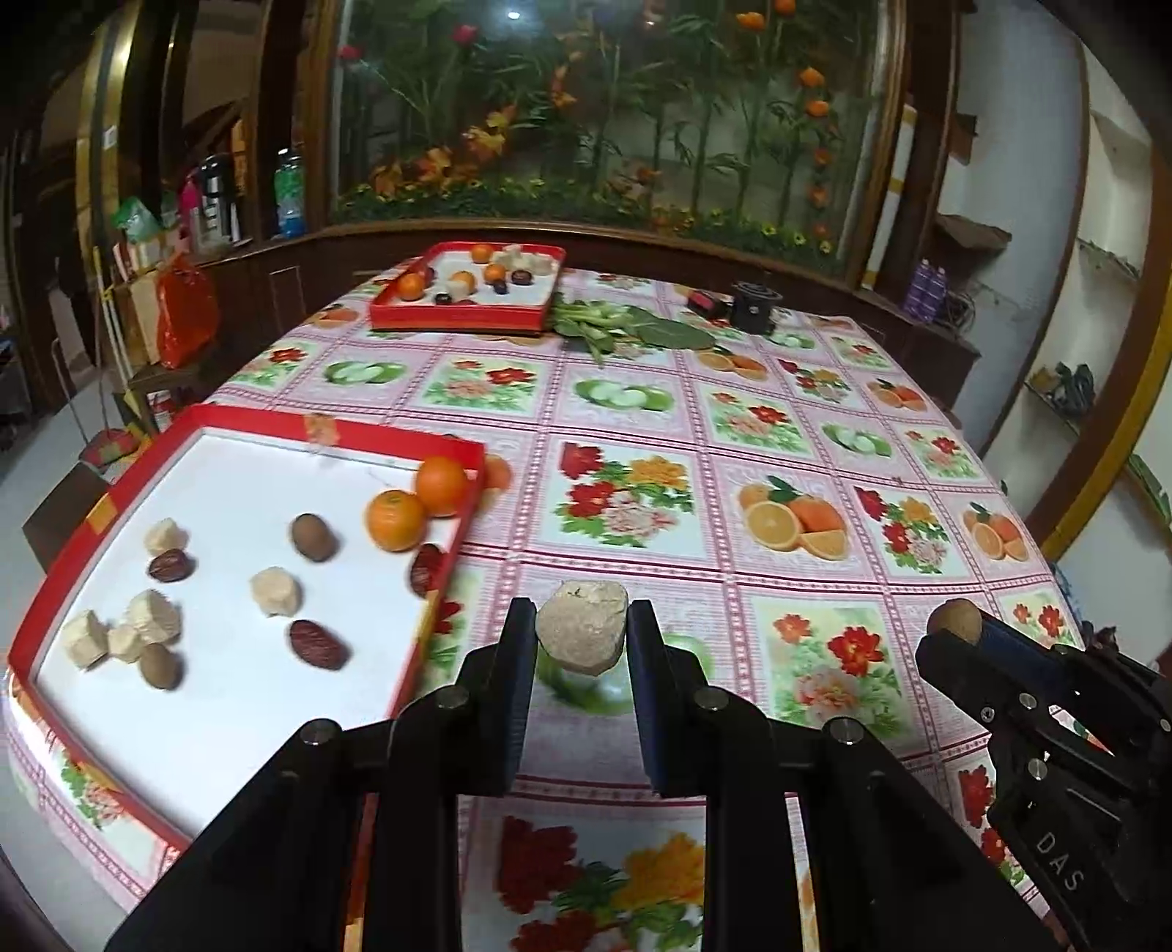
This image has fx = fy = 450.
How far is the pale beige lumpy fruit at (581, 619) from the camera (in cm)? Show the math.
True size ≈ 2.6 cm
Edges: (575, 673), (586, 580)
Apparent size = √((586 - 575)² + (673 - 580)²) = 94 px
Depth = focal length · true size / apparent size = 450 · 2.6 / 94 = 12.4 cm
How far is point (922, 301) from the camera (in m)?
1.03
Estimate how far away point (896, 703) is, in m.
0.17
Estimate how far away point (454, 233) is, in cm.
106.3
